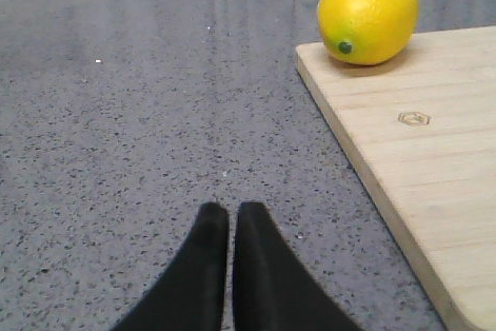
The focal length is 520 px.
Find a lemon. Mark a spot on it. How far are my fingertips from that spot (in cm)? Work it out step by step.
Where the fingertips would meet: pixel (231, 239), depth ≈ 11.6 cm
Lemon: pixel (370, 6), depth ≈ 33.1 cm
Forward = object depth - fingertip depth = 33.1 - 11.6 = 21.5 cm
Right of the fingertips ≈ 8.7 cm
Down from the fingertips ≈ -8.7 cm
Straight-line distance = √(forward² + right² + down²) = √(21.5² + 8.7² + (-8.7)²) = 24.8 cm
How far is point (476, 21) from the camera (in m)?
0.500
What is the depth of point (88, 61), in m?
0.469
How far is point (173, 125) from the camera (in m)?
0.343
